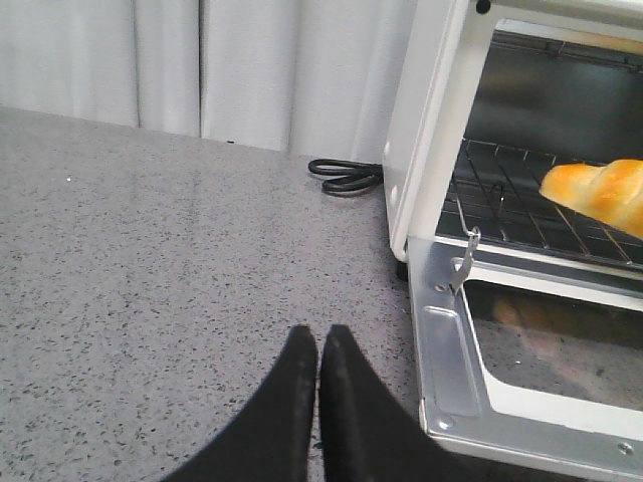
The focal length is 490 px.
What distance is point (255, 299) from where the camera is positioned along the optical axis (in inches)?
12.58

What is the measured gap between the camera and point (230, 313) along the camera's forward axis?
303 millimetres

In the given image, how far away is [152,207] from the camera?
41.8 centimetres

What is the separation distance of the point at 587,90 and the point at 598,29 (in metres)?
0.25

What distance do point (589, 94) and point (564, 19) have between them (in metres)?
0.27

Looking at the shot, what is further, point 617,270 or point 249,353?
point 617,270

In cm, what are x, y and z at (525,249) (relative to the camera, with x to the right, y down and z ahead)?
(14.3, 2.0, 35.0)

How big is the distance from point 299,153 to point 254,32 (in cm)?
14.5

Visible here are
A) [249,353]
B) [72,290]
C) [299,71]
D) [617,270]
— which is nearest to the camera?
[249,353]

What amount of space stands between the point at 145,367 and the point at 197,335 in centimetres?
3.4

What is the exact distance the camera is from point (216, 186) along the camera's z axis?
0.48 meters

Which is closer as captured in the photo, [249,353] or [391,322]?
[249,353]

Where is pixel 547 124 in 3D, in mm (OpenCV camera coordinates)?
(231, -100, 513)

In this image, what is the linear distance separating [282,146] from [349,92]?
0.330 feet

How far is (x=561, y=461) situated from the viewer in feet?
0.61

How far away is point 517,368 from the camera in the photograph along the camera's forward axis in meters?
0.29

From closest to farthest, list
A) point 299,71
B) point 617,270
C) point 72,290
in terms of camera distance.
point 72,290
point 617,270
point 299,71

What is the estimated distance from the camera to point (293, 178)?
1.716 feet

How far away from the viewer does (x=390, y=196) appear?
14.90 inches

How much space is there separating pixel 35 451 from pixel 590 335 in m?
0.32

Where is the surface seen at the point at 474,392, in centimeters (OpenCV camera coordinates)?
(6.5, 7.3, 21.4)

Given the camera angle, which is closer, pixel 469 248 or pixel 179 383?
pixel 179 383

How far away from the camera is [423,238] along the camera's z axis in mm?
334
